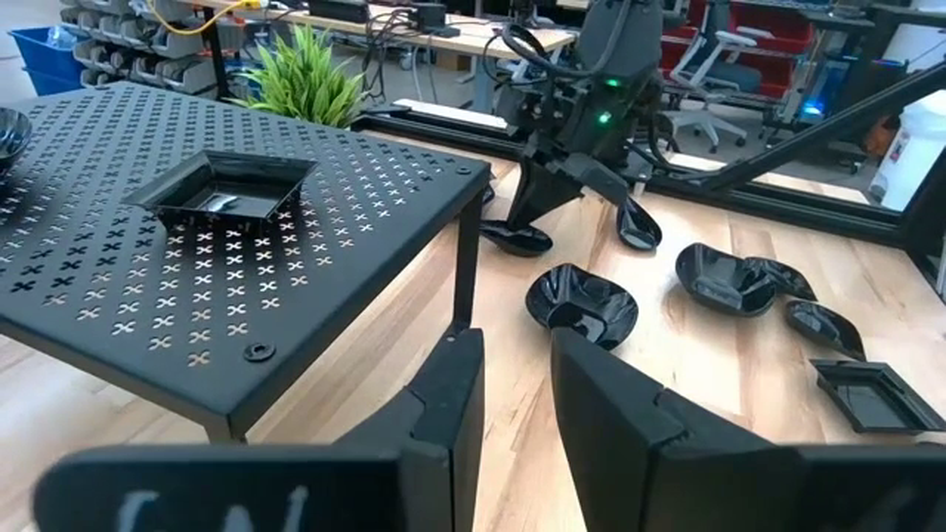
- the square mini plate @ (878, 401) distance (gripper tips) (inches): 14.2
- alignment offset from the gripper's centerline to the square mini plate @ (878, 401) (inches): right 10.7, down 5.7
